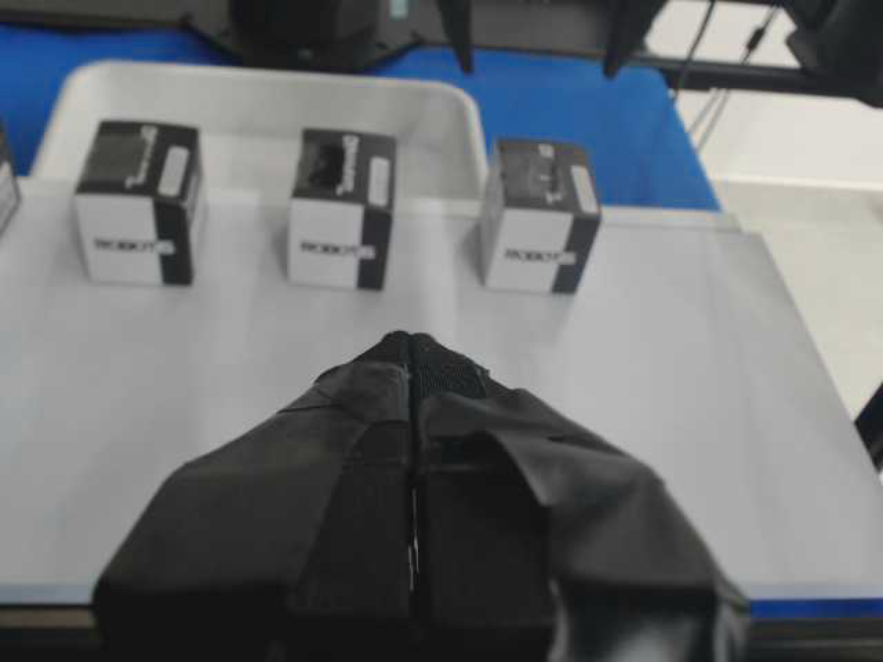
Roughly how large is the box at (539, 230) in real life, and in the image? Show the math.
True size ≈ 7.9 cm
Opposite edges: (535, 291), (545, 139)
Apparent size = √((545 - 535)² + (291 - 139)²) = 152 px
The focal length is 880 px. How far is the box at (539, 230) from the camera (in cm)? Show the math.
Depth = focal length · true size / apparent size = 880 · 7.9 / 152 = 45.7 cm
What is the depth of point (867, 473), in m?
0.403
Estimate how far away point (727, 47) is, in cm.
175.8
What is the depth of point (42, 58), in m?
0.671
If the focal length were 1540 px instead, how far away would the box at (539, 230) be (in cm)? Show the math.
Depth = focal length · true size / apparent size = 1540 · 7.9 / 152 = 80.0 cm
